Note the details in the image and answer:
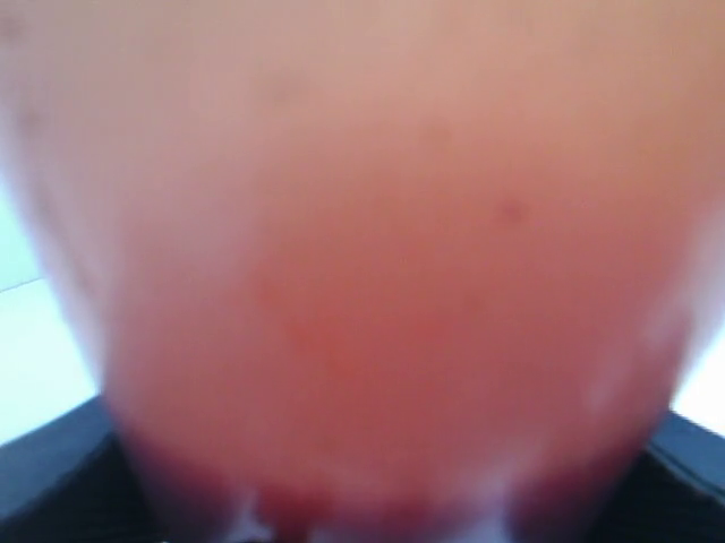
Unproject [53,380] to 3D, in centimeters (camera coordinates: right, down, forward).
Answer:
(-22.1, 9.7, 40.7)

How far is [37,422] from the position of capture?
0.376 m

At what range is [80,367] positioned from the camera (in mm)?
417

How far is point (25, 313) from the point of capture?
0.479 meters

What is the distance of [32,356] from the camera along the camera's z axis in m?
0.431

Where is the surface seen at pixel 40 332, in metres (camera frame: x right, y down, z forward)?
(-0.259, 0.069, 0.456)

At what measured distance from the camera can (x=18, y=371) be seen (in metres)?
0.419

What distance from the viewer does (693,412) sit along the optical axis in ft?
1.061

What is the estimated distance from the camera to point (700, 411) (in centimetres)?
32.4

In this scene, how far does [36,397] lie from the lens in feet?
1.293

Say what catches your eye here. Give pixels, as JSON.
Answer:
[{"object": "bottle", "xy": [364, 170]}]
